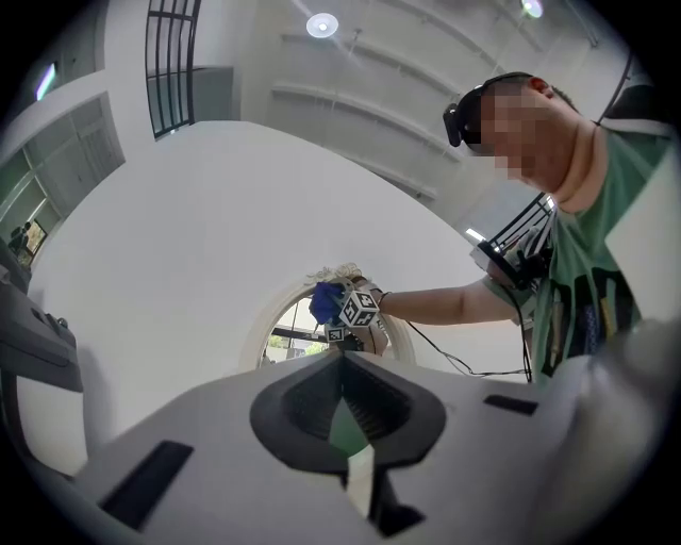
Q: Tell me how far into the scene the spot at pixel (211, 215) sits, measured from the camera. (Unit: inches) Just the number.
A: 22.5
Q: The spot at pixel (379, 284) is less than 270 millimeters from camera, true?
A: No.
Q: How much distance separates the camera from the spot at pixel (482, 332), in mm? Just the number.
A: 723
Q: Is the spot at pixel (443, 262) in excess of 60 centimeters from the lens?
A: Yes.
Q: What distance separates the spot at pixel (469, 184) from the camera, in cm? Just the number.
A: 379.6
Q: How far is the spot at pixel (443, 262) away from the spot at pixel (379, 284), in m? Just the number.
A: 0.583
